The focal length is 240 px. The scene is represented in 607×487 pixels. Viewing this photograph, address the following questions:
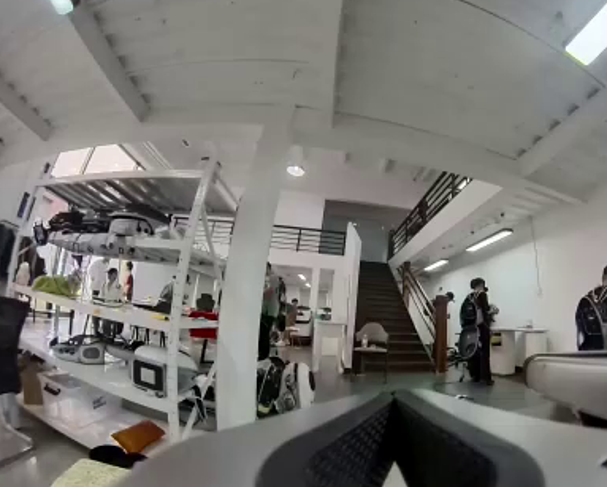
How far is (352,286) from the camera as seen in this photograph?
334.4 cm

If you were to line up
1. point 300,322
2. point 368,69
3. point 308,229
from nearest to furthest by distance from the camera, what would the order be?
point 368,69 → point 300,322 → point 308,229

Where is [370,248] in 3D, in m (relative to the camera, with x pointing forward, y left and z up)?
(6.965, -1.956, -0.119)

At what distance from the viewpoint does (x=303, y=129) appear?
1.92 meters

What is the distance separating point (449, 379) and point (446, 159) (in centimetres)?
269.1

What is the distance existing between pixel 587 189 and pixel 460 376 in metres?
3.02

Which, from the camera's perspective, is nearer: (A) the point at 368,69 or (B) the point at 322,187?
(A) the point at 368,69

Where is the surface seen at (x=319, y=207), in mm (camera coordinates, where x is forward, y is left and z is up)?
(7449, -462, 1122)

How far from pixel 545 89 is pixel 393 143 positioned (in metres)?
1.26

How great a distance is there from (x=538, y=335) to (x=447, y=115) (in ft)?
9.11

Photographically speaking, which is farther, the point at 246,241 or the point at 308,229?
the point at 308,229

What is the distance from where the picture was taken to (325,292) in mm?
6767

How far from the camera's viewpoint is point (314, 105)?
1.90m

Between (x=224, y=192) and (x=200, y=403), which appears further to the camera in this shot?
(x=224, y=192)

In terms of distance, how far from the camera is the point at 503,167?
1.74 metres

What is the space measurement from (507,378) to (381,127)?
346.0cm

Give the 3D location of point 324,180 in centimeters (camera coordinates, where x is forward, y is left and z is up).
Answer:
(749.6, -58.8, 197.7)

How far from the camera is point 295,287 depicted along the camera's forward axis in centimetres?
733.9

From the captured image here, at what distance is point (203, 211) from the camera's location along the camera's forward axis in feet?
4.46

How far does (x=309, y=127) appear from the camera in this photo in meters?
1.92

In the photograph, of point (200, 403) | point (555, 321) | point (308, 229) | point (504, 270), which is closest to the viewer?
point (200, 403)

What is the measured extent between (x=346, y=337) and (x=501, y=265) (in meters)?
2.91

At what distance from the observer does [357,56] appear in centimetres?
139.4
